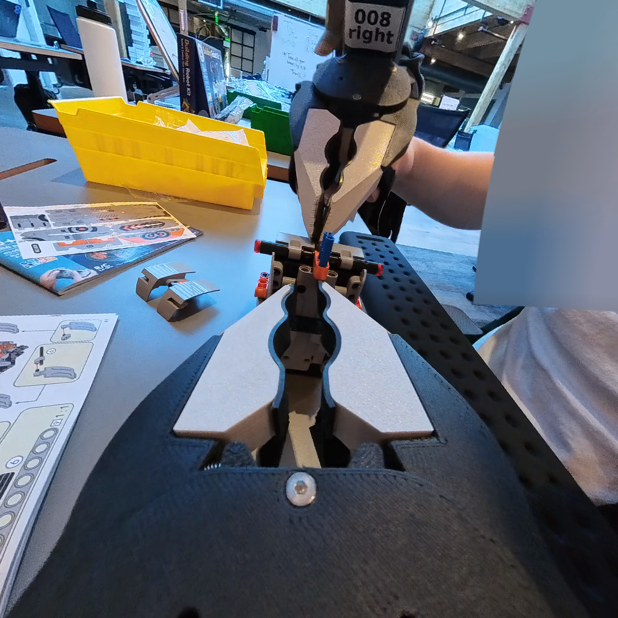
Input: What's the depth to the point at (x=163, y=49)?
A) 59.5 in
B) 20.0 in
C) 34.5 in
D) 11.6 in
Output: C)
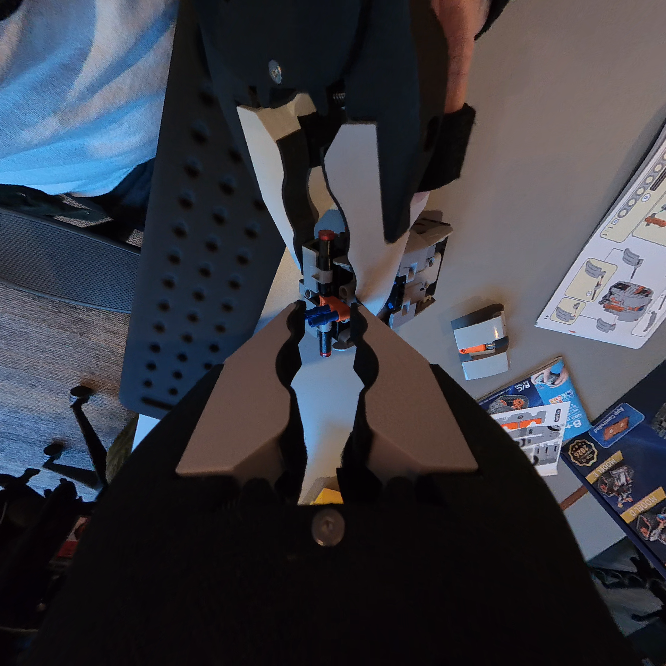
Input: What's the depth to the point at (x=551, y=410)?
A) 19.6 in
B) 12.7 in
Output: B)
